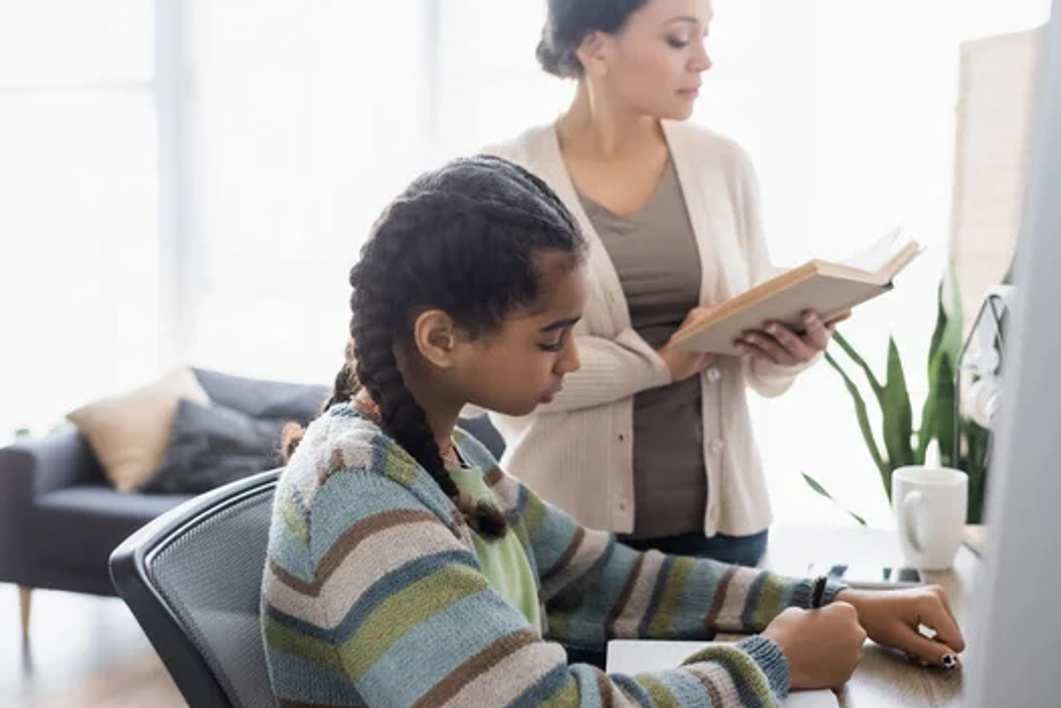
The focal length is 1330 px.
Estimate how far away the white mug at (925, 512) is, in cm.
146.5
